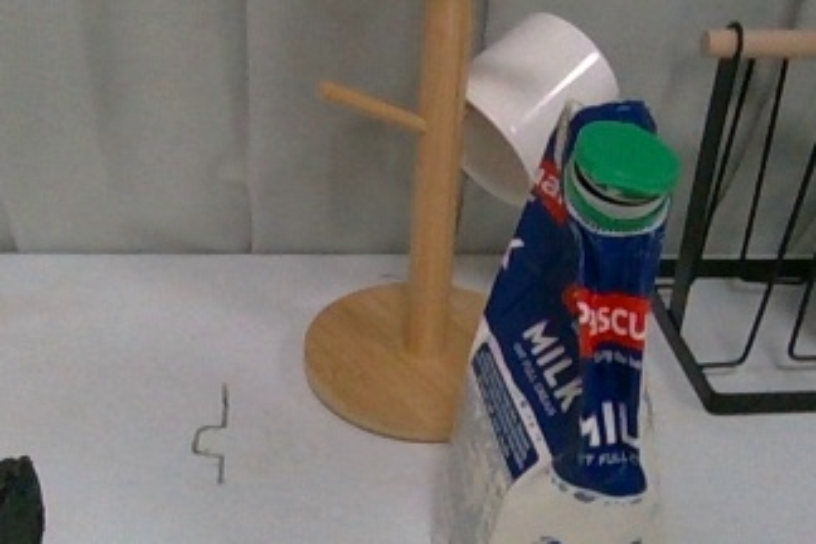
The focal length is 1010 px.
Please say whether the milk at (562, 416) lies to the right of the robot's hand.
yes
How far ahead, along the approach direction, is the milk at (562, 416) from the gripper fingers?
0.169 m
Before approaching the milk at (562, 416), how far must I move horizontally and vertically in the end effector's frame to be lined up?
right: 0.060 m, then down: 0.130 m
